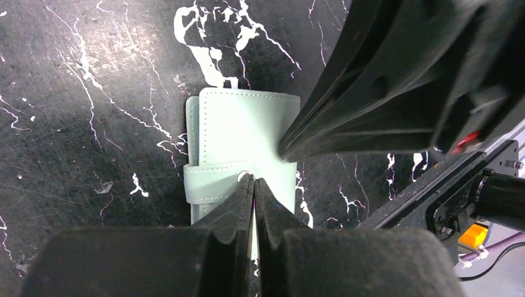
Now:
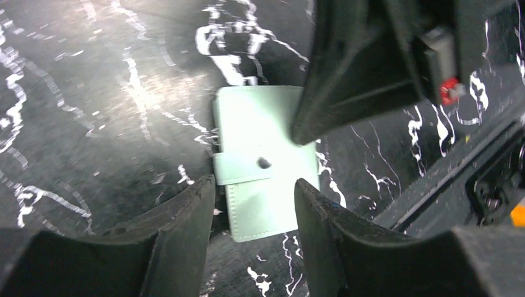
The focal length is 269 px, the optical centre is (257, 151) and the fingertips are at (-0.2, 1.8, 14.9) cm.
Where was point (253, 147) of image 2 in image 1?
[235, 162]
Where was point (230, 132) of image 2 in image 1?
[211, 143]
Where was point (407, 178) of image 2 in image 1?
[377, 201]
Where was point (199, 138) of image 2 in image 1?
[162, 144]
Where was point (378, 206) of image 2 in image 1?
[344, 228]
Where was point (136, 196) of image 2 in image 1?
[73, 207]
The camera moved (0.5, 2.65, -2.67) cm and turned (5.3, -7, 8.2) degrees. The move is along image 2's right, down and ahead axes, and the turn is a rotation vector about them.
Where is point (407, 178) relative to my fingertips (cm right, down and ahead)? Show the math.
Match in image 1: (377, 201)
Lens distortion: small
Corrected for the turn = (377, 201) rotated by (-5.3, 7, -8.2) degrees = (430, 210)
Parallax in y = 210 - 178 = 32 px
Pixels from centre = 210 - 151 = 59 px
Depth = (focal length · move down - pixels from centre · move ahead) / parallax = (269 · 2.65 - 59 · (-2.67)) / 32 = (712.85 - (-157.53)) / 32 = 870.38 / 32 = 27.2 cm
Right of the camera ≈ 15.4 cm
Down from the camera ≈ 2.8 cm
From the fingertips = (right, down, depth) - fingertips = (15.4, 2.8, 27.2) - (-0.2, 1.8, 14.9) = (15.6, 1.0, 12.3) cm
Between the fingers? no
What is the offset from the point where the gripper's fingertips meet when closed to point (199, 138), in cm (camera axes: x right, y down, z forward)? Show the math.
Match in image 1: (162, 144)
Lens distortion: small
Corrected for the turn = (162, 144) rotated by (-5.3, 7, -8.2) degrees = (199, 180)
Parallax in y = 180 - 138 = 42 px
Pixels from centre = 180 - 151 = 29 px
Depth = (focal length · move down - pixels from centre · move ahead) / parallax = (269 · 2.65 - 29 · (-2.67)) / 42 = (712.85 - (-77.43)) / 42 = 790.28 / 42 = 18.8 cm
Right of the camera = (x - centre x) · depth / focal length = (199 - 257) · 18.8 / 269 = -4.1 cm
Down from the camera = (y - centre y) · depth / focal length = (138 - 151) · 18.8 / 269 = -0.9 cm
From the fingertips = (right, down, depth) - fingertips = (-4.1, -0.9, 18.8) - (-0.2, 1.8, 14.9) = (-3.9, -2.7, 3.9) cm
Between the fingers? no
